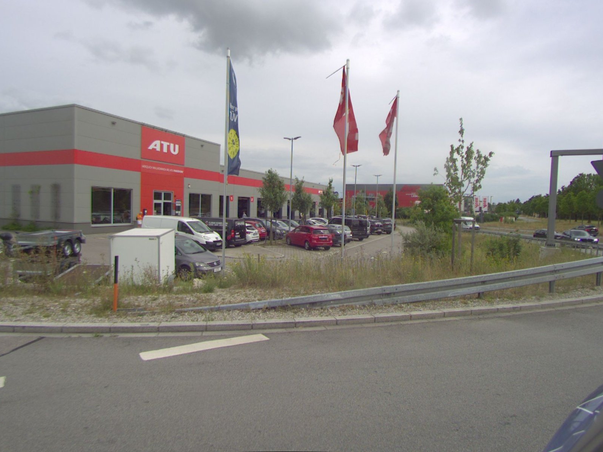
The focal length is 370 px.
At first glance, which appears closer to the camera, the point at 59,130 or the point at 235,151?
the point at 235,151

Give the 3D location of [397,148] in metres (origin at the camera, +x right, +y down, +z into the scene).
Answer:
(4.24, -3.27, 16.62)

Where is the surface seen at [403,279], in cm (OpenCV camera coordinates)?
(242, 122, 903)

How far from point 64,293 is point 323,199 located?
3224 centimetres

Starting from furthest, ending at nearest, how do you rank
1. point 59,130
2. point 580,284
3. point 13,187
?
point 13,187 > point 59,130 > point 580,284

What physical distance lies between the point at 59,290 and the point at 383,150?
1581 centimetres

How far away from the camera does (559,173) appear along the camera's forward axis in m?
27.0

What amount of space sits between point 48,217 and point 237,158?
835 inches

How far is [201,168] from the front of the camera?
39.0 m

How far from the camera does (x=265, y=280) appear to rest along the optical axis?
821 centimetres

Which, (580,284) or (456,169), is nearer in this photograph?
(580,284)

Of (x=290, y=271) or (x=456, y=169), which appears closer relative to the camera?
(x=290, y=271)

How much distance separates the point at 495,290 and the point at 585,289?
1999mm

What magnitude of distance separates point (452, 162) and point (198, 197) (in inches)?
1230

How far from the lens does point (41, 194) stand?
89.9ft

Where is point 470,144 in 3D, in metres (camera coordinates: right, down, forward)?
(5.30, -2.47, 11.93)

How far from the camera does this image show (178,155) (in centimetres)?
3565

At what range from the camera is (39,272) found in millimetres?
7867

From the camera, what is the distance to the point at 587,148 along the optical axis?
2641 cm

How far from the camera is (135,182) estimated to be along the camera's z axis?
31055mm

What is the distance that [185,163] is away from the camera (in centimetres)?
3665

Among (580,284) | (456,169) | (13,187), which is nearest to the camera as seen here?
(580,284)

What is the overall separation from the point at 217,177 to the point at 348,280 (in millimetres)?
35553
